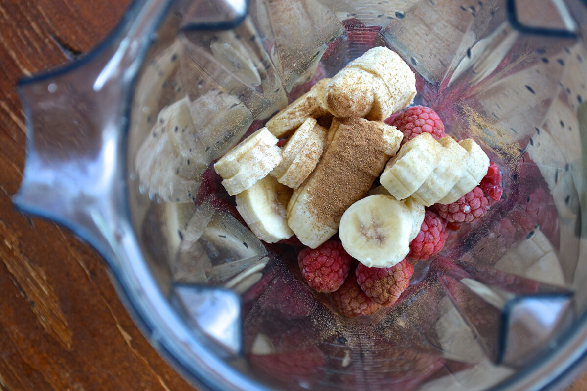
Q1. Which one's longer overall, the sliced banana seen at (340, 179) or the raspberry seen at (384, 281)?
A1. The sliced banana

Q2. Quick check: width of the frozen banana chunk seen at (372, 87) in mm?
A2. About 27mm

